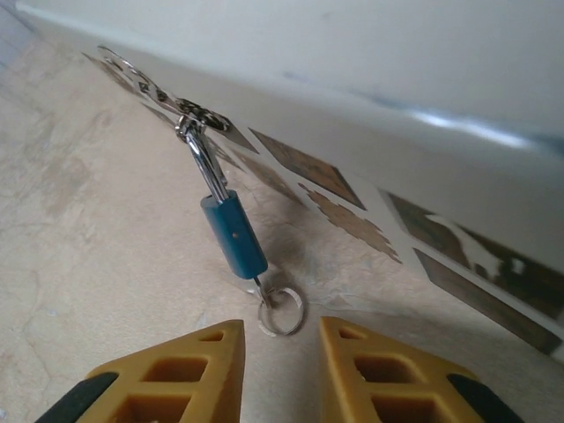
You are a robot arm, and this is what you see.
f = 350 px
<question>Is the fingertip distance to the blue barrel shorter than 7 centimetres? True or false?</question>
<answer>true</answer>
